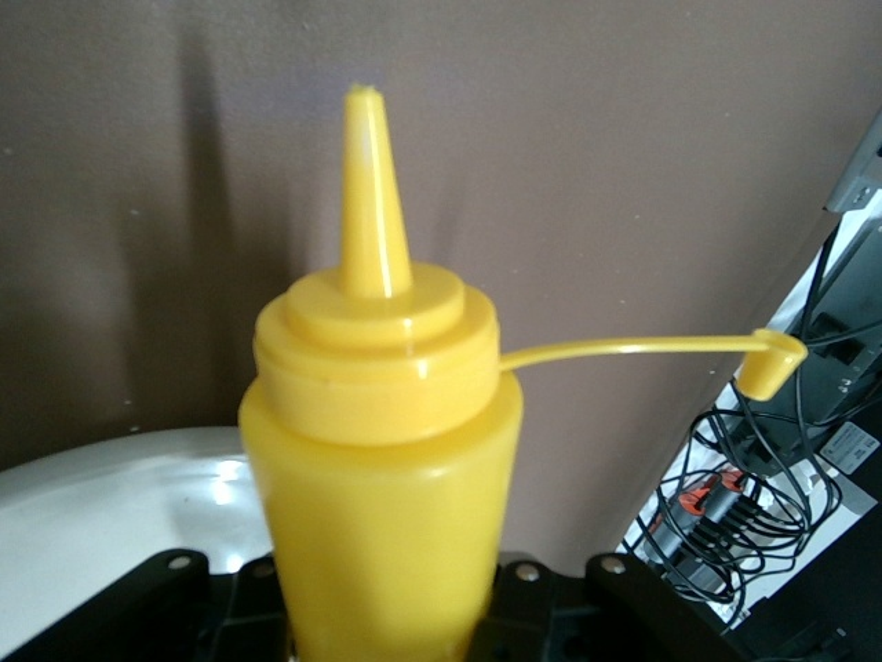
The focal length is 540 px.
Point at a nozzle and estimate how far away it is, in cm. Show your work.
Position in the image: (375, 258)
Opposite edges: (376, 90), (376, 298)
Span in the image = 298 - 90 = 208 px
Real span ~ 2.8 cm
Depth = focal length * real span / span in the image = 540 * 2.8 / 208 = 7.3 cm
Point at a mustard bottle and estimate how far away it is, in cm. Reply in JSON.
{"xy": [381, 410], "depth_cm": 6.8}
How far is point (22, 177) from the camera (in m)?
0.11
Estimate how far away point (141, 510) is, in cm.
16.0
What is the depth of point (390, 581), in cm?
7.7
